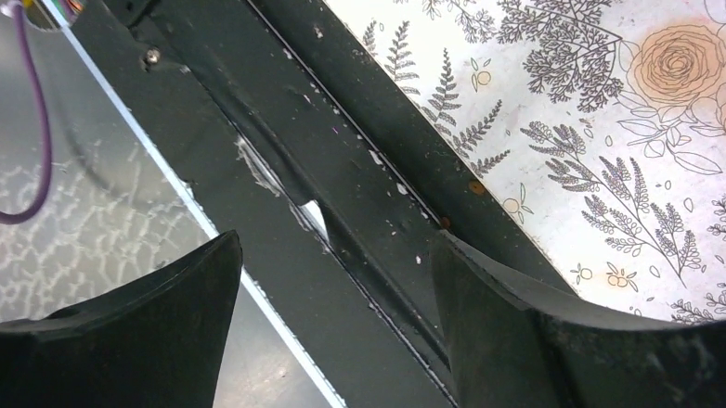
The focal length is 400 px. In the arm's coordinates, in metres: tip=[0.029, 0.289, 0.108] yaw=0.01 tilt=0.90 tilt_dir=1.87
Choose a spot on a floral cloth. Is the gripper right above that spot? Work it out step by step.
Floral cloth: pixel (554, 59)
Going straight down, the gripper lands at: (392, 215)
Gap right in the image ~ 0.088 m
Gap up in the image ~ 0.085 m
Image right, in the arm's axes = (cos(yaw), sin(yaw)) = (cos(0.01), sin(0.01)) = (1.000, 0.010)
Image up, in the arm's axes = (-sin(yaw), cos(yaw)) = (-0.010, 1.000)
Move = gap right * image right + gap up * image up = 0.088 * (1.000, 0.010) + 0.085 * (-0.010, 1.000) = (0.087, 0.086) m
New position = tip + move = (0.029, 0.289) + (0.087, 0.086) = (0.116, 0.375) m
Distance to move = sqrt(0.087**2 + 0.086**2) = 0.122 m
Lined up (within 0.02 m)? 0.122 >= 0.02, so no
